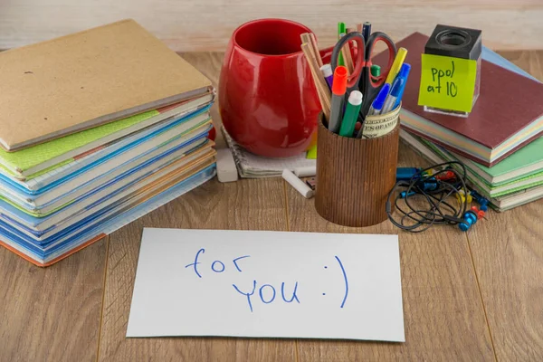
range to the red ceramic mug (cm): 102.7
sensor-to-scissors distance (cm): 95.3
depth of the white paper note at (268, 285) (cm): 96.5
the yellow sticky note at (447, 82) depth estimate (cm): 104.4
